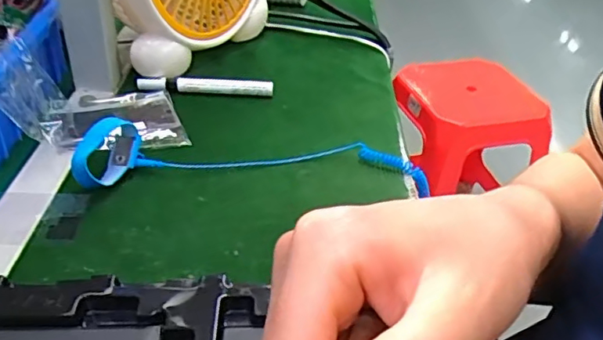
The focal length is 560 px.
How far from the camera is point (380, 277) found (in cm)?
16.1

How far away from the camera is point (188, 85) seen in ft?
1.942

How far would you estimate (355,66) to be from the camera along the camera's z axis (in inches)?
26.87

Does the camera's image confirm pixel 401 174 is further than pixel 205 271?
Yes

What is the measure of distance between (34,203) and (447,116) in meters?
0.940

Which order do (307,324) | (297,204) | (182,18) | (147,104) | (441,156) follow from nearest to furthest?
(307,324) < (297,204) < (147,104) < (182,18) < (441,156)

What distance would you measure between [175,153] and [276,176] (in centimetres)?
9.7

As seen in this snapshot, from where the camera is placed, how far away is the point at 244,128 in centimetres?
55.3

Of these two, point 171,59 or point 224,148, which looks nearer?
point 224,148

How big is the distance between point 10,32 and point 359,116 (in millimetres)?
336

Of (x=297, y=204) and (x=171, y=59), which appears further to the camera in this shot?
(x=171, y=59)

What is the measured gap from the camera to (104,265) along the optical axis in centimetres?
40.0

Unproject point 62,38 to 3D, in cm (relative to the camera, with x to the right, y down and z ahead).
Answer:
(-25.5, -14.0, 59.9)

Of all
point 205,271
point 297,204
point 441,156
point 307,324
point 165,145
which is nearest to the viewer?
point 307,324

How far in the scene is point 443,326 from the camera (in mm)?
146

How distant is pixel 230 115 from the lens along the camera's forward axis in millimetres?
573

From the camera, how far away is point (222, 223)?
1.451ft

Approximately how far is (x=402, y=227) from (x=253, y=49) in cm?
56.5

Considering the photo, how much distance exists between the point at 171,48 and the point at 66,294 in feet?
1.219

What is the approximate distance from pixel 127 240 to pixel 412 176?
248 mm

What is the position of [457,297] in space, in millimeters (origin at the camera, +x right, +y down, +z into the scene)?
(43, 35, 154)

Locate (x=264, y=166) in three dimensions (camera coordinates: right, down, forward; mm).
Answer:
(-33, -3, 500)

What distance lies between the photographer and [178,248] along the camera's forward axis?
1.372 feet
